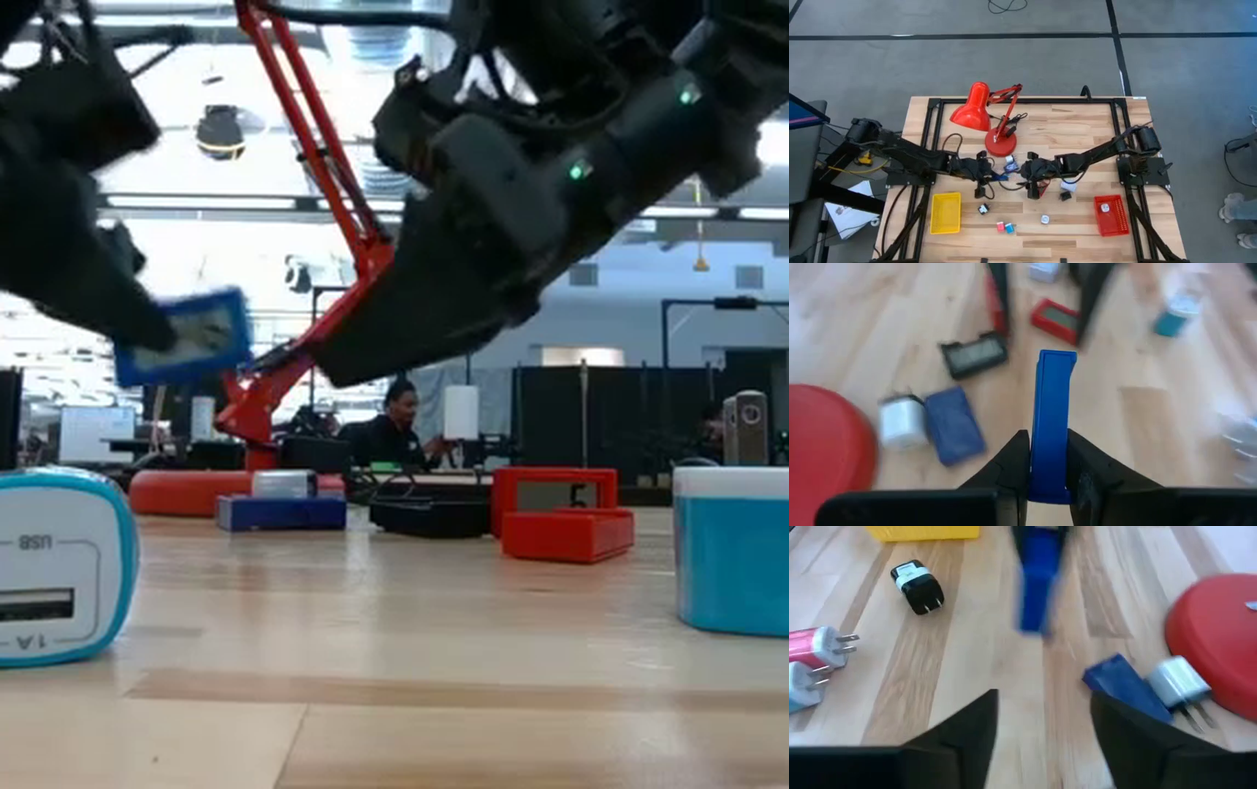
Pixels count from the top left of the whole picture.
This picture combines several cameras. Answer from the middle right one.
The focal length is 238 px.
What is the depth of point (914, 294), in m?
0.292
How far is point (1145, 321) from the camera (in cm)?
27.9
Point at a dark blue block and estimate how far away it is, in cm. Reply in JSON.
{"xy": [953, 423], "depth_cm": 18.5}
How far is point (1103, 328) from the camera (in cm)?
27.0
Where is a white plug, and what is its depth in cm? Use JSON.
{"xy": [902, 421], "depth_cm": 17.0}
